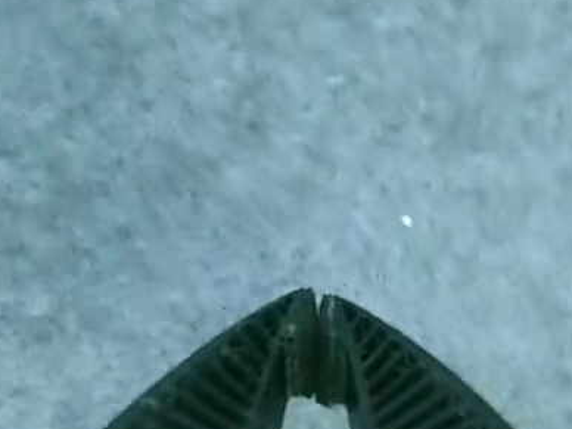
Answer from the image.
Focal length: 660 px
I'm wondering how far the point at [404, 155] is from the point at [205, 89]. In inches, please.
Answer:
Close to 1.7 in.
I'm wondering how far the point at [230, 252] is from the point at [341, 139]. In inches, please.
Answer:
Close to 1.4 in.
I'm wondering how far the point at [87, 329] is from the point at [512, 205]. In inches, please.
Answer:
Close to 3.8 in.
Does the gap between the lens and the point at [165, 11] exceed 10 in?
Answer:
no
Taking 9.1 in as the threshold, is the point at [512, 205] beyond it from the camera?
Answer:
no
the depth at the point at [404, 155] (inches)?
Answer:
The camera is 5.5 in from the point at [404, 155].
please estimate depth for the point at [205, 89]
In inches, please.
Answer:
Roughly 5.4 in.
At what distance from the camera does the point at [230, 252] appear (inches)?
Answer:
It's roughly 5.8 in from the lens.
